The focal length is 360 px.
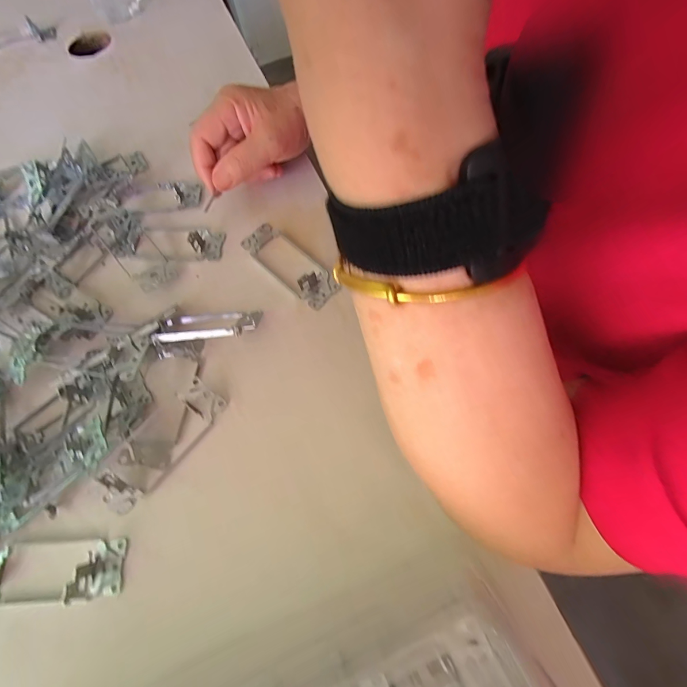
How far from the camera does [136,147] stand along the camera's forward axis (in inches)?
15.67

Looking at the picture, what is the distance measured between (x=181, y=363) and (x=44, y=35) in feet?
1.777

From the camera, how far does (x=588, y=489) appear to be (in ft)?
0.503

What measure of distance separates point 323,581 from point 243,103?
374mm

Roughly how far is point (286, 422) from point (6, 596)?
0.216 metres

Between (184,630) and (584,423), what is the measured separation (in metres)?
0.261

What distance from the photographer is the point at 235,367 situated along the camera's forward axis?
29.4 centimetres

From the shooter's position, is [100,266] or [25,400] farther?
[100,266]

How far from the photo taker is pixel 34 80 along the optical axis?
0.474 metres

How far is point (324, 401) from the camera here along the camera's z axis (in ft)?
0.936

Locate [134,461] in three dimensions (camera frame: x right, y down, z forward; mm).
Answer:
(-151, 85, 257)

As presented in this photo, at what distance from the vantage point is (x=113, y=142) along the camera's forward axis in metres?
0.394

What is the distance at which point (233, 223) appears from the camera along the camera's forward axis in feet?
1.127

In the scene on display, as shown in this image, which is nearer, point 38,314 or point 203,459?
point 203,459

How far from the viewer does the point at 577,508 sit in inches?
6.17

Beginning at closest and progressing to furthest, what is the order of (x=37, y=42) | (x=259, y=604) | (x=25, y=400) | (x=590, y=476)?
1. (x=590, y=476)
2. (x=259, y=604)
3. (x=25, y=400)
4. (x=37, y=42)

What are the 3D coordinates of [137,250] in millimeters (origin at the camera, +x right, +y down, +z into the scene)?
(-199, -91, 346)

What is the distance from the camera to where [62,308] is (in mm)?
301

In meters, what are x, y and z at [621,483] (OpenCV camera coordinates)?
(0.113, 0.057, 0.146)

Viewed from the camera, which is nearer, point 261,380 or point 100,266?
point 261,380

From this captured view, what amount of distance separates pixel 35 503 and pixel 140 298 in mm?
168

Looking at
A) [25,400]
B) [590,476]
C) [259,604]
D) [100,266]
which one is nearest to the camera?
[590,476]

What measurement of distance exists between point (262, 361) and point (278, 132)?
200mm
